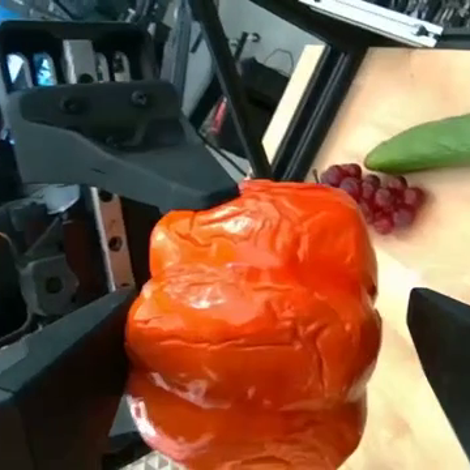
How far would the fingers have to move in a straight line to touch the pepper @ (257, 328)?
about 2.9 centimetres

